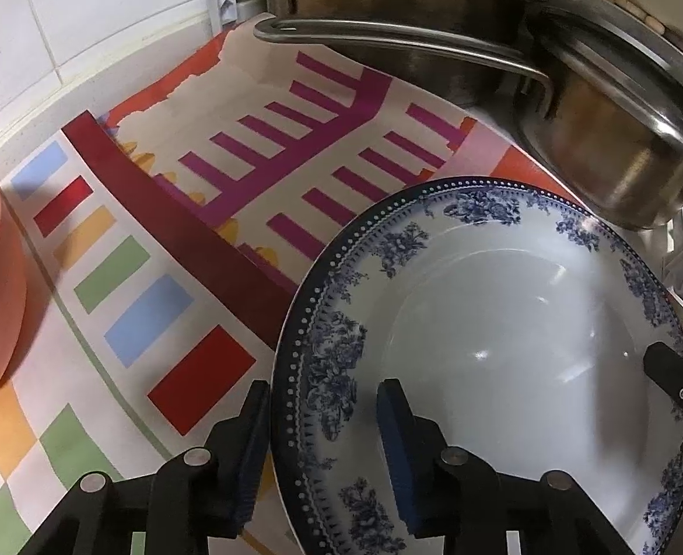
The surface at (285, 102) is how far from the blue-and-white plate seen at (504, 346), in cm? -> 19.3
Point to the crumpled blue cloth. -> no crumpled blue cloth visible
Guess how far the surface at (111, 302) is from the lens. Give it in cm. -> 13.5
